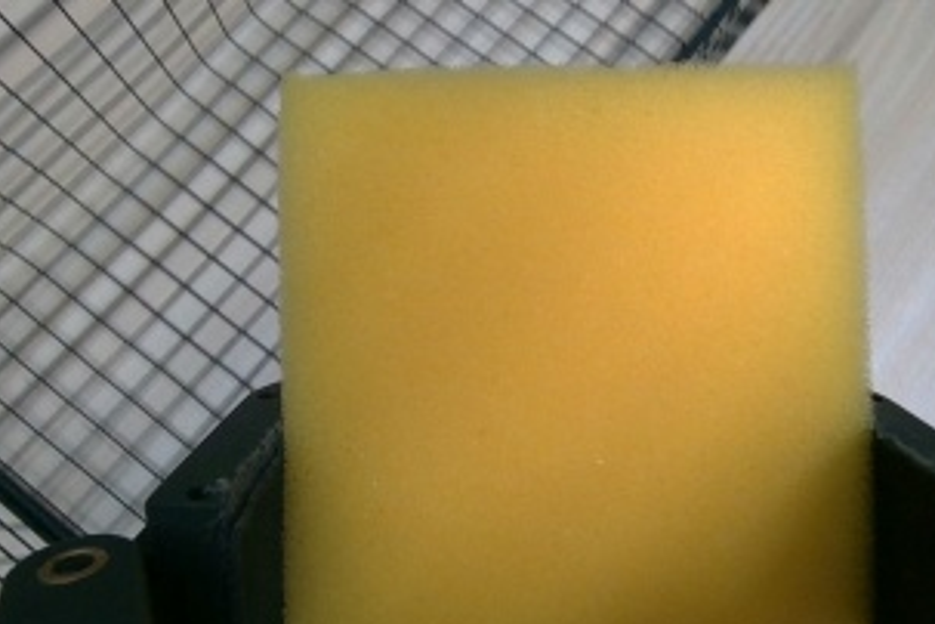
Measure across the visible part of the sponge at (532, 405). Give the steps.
Real size ~ 6.8 cm
Opposite edges: (284, 408), (867, 403)
Size in the image = sqrt((867 - 284)**2 + (408 - 403)**2) = 583 px
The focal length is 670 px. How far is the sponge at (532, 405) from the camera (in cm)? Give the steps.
Depth = focal length * real size / size in the image = 670 * 6.8 / 583 = 7.8 cm
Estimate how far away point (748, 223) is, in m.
0.076
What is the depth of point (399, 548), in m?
0.076
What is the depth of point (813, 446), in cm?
7.7
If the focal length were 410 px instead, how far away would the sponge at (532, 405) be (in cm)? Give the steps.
Depth = focal length * real size / size in the image = 410 * 6.8 / 583 = 4.8 cm
